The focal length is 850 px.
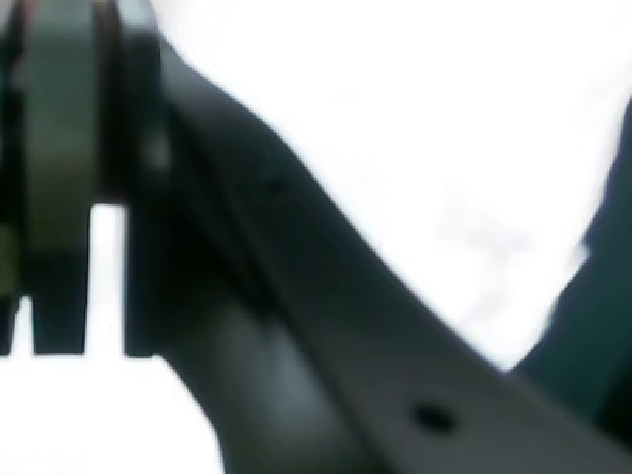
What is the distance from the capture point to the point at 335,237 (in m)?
0.080

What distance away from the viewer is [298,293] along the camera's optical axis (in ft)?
0.239

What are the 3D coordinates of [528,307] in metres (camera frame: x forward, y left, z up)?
(0.256, -0.054, -0.018)

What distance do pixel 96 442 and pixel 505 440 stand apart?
0.176 m

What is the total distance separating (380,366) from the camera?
68mm

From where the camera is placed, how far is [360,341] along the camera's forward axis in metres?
0.069

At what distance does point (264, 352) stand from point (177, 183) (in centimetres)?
2.4

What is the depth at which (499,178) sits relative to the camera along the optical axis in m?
0.236

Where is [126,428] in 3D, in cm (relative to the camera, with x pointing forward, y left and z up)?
(22.4, 5.0, -5.0)

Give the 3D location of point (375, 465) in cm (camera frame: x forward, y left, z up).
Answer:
(6.0, -0.3, -1.4)

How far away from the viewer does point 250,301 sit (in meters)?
0.077

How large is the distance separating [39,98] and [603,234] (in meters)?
0.226

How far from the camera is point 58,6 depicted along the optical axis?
9.9cm

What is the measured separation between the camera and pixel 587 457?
64 millimetres

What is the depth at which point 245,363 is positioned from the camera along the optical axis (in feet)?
0.264

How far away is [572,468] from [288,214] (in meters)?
0.032
